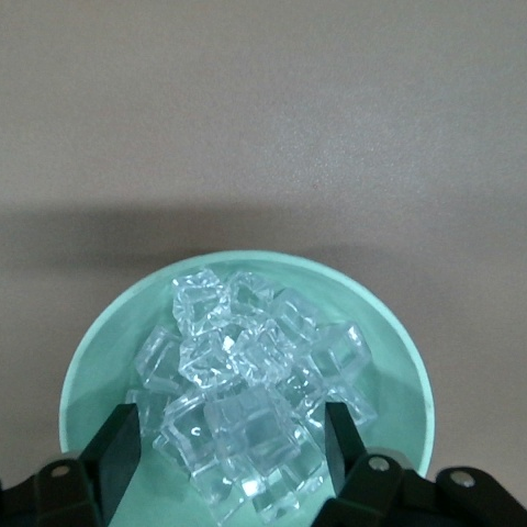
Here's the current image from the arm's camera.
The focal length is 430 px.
To line the gripper up with the bowl located at (82, 368), it needs to move 51 millimetres left.
The vertical component of the bowl located at (82, 368)'s offset from the gripper axis, in the wrist image, is 25 millimetres up.
